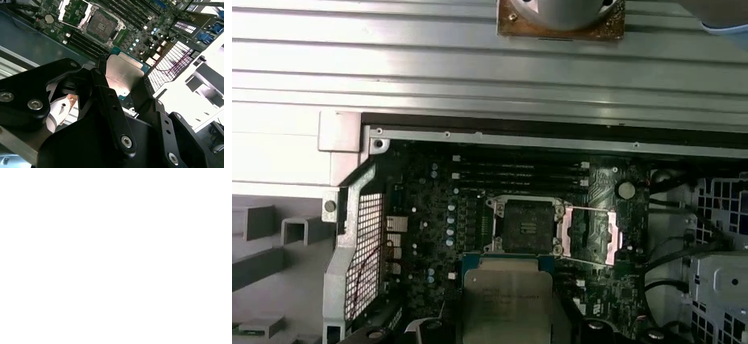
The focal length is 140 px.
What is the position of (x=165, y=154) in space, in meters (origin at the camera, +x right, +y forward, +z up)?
(0.026, 0.067, -0.034)

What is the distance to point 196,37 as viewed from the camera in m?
0.245

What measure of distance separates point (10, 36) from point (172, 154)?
37.3 cm

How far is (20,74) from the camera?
75 mm

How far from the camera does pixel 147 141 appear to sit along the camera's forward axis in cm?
7.6

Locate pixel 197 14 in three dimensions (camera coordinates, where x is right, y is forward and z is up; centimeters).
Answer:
(16.6, 26.4, 13.3)

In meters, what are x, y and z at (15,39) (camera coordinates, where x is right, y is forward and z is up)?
(-0.215, 0.306, 0.097)

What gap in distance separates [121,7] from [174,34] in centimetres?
14.2

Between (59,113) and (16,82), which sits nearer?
(16,82)

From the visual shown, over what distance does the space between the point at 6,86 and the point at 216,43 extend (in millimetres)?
262

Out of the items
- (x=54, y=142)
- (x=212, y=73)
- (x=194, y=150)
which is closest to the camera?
(x=54, y=142)

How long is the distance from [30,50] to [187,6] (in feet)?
1.226

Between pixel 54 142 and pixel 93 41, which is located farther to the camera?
pixel 93 41

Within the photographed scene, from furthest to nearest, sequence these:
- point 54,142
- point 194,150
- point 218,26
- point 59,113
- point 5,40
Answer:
point 59,113 > point 5,40 > point 218,26 > point 194,150 > point 54,142

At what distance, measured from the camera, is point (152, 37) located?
1.145ft

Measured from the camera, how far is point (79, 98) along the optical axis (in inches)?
4.25

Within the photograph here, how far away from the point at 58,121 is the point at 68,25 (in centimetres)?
28.3

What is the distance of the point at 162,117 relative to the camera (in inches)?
3.71

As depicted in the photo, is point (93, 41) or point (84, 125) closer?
point (84, 125)

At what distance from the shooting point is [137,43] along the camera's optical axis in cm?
35.8

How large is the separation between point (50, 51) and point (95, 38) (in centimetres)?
11.5

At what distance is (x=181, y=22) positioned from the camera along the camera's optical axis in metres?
0.306

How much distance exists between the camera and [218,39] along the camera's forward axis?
206 millimetres
